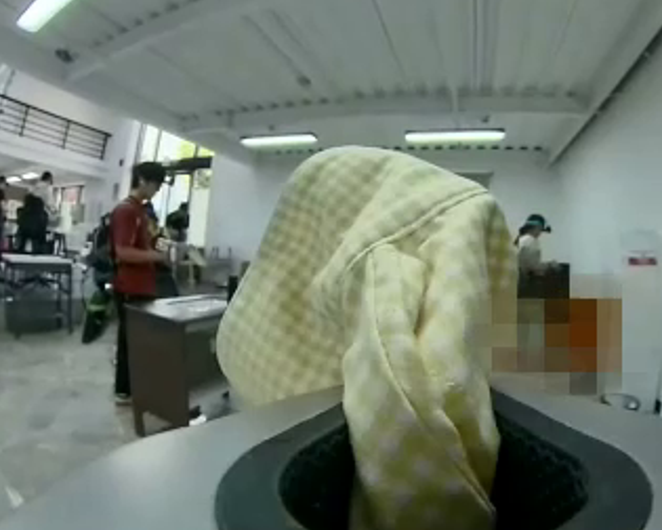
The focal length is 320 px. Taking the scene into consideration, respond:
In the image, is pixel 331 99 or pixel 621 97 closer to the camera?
pixel 621 97

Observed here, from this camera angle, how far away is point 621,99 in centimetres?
183.7

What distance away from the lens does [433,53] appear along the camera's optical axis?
2281 millimetres

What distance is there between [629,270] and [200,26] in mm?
3532

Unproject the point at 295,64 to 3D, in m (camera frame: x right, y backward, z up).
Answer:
(-0.430, -2.779, 1.909)

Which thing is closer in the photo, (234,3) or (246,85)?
(234,3)

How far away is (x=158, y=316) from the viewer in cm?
151.8

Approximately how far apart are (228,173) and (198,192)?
69.4cm

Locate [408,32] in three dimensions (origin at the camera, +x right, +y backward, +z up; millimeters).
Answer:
(526, -2067, 1836)

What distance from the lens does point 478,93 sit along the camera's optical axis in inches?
109.47

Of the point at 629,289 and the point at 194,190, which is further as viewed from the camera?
the point at 194,190

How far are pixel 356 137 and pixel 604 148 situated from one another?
3.417 meters

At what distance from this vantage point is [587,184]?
2812mm

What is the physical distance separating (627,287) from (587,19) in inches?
78.50

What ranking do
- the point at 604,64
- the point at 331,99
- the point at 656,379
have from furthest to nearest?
the point at 331,99, the point at 604,64, the point at 656,379

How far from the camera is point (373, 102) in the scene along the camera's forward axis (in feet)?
10.804

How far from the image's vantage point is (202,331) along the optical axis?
1.805 m

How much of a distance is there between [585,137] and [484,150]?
180.3 cm

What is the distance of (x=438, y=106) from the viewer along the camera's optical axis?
300.9 cm

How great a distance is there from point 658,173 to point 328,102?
3433mm

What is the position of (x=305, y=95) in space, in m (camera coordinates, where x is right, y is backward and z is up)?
(-0.361, -3.404, 1.914)

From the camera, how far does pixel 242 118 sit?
4.057 m

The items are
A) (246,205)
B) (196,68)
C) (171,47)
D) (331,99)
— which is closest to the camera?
(171,47)
